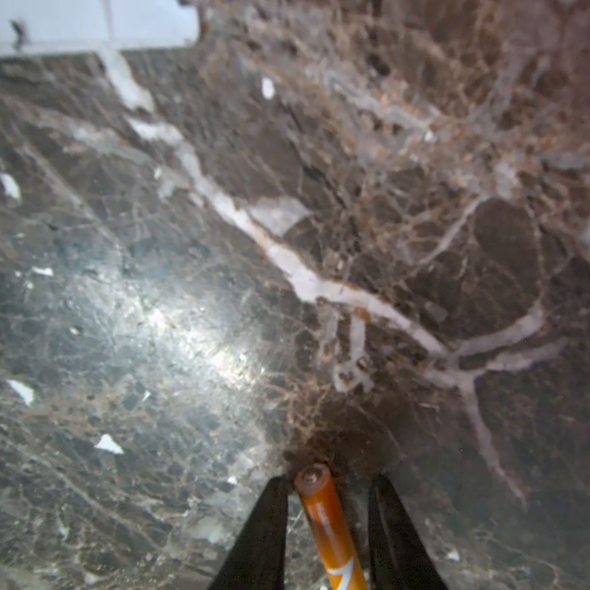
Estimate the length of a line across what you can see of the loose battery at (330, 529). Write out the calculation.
Actual size ≈ 1.0 cm
Opposite edges: (313, 536), (347, 524)
Size in pixels = √((347 − 313)² + (536 − 524)²) = 36 px
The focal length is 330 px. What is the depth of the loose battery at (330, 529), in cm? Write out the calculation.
Depth = focal length × actual size / size in pixels = 330 × 1.0 / 36 = 9.2 cm
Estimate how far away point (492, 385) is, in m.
0.087
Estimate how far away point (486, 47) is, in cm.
6.6
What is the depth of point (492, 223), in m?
0.075
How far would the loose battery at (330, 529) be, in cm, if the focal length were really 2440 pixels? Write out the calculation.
Depth = focal length × actual size / size in pixels = 2440 × 1.0 / 36 = 67.8 cm
